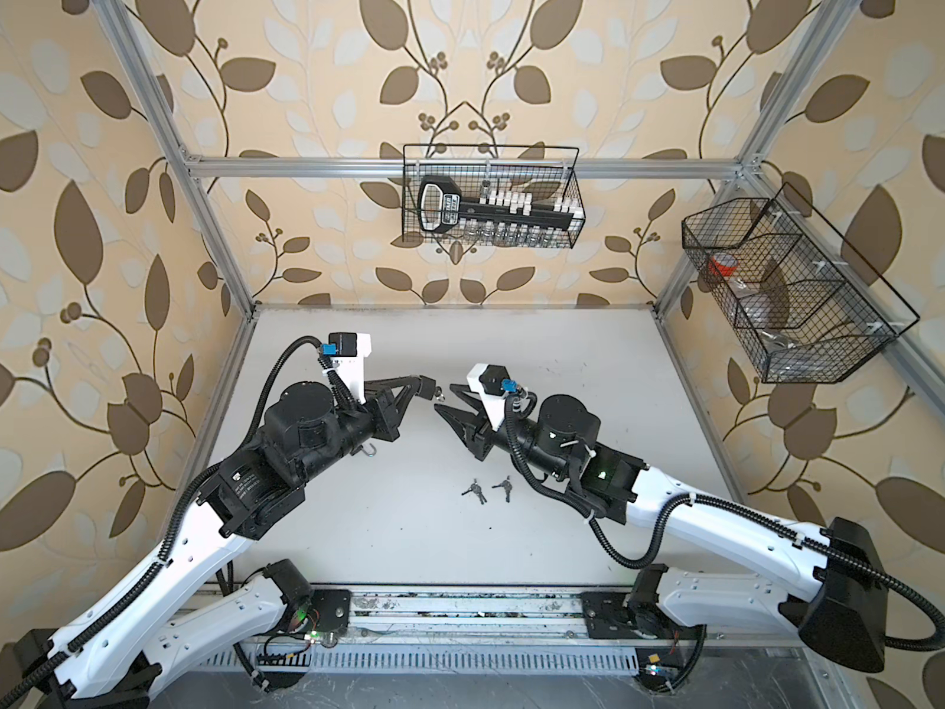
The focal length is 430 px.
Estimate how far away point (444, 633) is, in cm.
74.4
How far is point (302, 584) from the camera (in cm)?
67.4
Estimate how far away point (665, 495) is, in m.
0.50
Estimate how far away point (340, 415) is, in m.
0.52
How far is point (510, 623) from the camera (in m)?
0.74
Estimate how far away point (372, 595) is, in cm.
77.8
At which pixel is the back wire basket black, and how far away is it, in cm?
(454, 196), 84.0 cm
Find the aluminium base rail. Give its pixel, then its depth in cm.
(430, 615), 76.1 cm
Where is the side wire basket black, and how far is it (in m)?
(805, 308), 0.743 m
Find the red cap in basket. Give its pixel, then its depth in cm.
(725, 263), 89.3 cm
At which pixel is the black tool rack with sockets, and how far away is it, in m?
(497, 217), 0.866 m
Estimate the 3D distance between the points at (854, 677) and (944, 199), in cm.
72.2
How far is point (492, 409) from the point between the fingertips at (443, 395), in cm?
9.2
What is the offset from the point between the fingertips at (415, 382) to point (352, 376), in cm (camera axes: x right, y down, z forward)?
-7.7, -1.3, -8.0
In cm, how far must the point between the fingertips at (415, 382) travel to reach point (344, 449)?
15.4
